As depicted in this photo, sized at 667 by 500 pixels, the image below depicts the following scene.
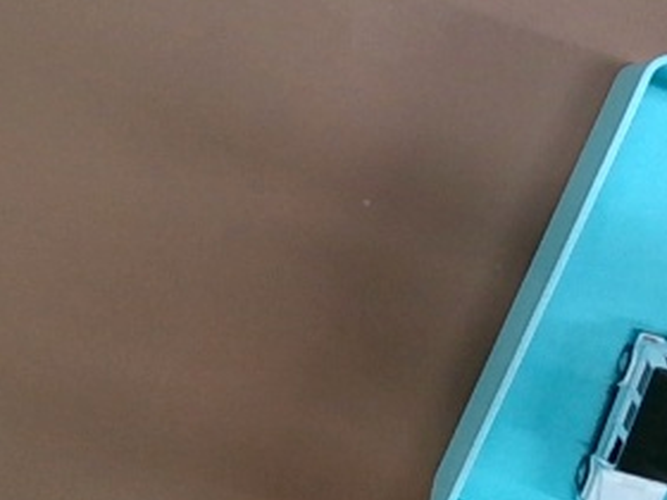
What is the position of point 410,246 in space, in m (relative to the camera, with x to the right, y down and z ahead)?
(0.048, -0.002, 0.563)

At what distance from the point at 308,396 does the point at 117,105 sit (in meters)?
0.209

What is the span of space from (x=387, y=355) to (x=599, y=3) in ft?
0.821

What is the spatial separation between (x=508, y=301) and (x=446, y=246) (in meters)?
0.052

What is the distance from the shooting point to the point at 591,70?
0.522 m

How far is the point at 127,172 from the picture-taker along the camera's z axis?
0.570 metres

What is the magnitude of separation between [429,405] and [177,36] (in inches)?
10.65

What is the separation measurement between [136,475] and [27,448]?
6.9cm

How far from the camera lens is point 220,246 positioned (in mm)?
575

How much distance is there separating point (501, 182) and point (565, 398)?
147mm

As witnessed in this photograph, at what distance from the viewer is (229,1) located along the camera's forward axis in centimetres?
53.7

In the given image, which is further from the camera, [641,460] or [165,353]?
[165,353]

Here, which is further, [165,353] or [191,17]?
[165,353]

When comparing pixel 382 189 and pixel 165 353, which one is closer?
pixel 382 189

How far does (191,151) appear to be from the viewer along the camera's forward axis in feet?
1.844

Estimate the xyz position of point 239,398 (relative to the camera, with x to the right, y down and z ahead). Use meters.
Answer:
(-0.056, 0.092, 0.600)

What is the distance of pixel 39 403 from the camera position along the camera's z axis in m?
0.615

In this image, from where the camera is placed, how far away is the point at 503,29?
52.3 centimetres

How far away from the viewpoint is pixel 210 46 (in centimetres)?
54.5

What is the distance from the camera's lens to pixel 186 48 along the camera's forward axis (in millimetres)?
547

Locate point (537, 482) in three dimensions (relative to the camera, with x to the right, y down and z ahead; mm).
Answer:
(132, 151, 593)
